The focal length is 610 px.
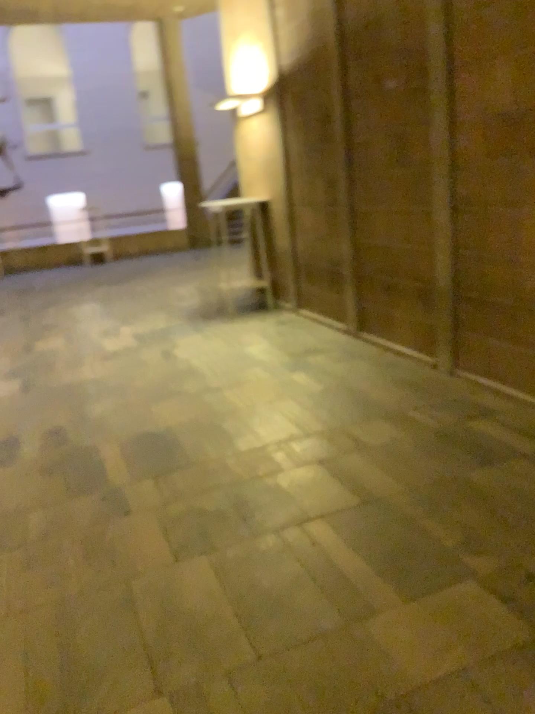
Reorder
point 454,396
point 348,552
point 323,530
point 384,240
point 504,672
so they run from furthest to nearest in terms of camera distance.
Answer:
point 384,240
point 454,396
point 323,530
point 348,552
point 504,672

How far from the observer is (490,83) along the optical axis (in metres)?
3.25

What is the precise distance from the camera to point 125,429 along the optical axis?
367cm

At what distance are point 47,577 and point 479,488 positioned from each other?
1.79 metres

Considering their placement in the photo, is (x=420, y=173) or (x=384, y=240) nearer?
(x=420, y=173)

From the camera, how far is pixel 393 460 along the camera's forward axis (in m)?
2.92

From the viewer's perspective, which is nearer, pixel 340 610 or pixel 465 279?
pixel 340 610

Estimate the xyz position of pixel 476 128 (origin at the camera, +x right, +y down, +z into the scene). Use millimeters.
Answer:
(1160, -1217, 3342)

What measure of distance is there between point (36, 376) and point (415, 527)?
352cm

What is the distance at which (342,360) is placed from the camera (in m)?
4.48

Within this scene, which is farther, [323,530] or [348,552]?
[323,530]

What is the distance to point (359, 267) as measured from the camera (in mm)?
4664

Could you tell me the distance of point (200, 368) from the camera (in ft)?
15.3

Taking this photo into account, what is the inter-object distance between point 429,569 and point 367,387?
1833 mm

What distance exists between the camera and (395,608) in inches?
76.8

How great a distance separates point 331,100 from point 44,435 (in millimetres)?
3079

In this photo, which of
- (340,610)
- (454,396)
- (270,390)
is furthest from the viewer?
(270,390)

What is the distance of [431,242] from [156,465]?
7.17ft

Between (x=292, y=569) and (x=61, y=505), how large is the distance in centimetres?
126

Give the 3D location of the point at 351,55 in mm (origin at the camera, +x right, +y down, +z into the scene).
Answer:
(616, -2126, 4395)

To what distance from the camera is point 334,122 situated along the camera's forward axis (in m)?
4.44

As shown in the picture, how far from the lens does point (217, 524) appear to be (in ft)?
8.33

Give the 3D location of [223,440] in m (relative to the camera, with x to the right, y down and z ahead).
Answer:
(-0.24, 0.51, 3.36)
